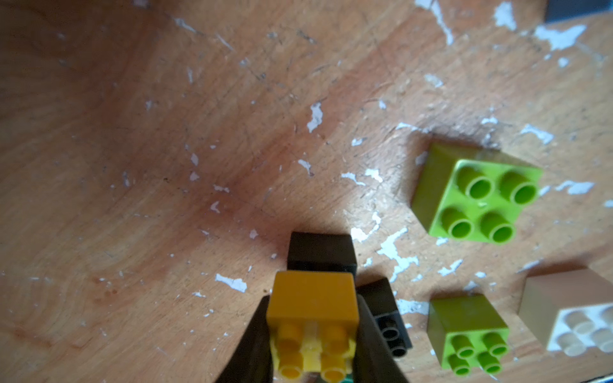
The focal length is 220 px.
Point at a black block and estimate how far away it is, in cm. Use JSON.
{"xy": [320, 252], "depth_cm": 9.8}
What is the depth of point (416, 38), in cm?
7.4
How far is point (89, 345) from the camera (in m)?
0.155
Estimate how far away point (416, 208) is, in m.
0.095
